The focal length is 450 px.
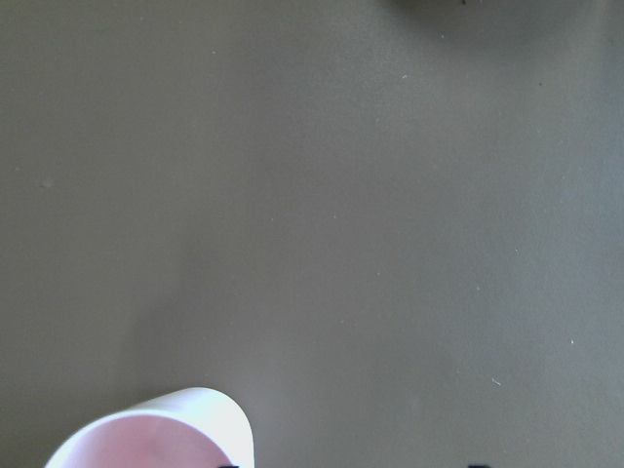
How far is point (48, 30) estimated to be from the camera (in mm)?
260

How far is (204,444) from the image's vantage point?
0.23 meters

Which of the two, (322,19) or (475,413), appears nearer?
(475,413)

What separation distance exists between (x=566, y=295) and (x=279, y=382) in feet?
0.54

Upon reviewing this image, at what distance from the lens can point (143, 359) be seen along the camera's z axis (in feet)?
0.79

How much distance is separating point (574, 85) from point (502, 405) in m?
0.19

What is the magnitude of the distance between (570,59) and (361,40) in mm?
123

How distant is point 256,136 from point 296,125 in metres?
0.02

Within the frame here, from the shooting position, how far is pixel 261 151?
25.4 cm

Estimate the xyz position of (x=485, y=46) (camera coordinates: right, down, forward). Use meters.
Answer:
(0.100, -0.109, 0.263)

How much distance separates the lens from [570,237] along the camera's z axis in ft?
0.82

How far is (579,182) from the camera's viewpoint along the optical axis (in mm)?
255

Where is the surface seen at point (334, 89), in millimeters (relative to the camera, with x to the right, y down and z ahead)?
(12, -82, 259)

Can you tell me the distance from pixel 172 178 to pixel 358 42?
0.436 feet

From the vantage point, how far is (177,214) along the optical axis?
25.0 centimetres

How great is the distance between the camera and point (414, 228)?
251 millimetres

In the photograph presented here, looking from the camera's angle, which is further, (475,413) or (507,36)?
(507,36)

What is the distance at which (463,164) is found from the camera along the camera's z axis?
25.5 centimetres

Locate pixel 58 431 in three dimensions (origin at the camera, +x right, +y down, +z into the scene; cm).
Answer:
(-13.4, 10.5, 23.7)

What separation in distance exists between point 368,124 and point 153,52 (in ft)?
0.43
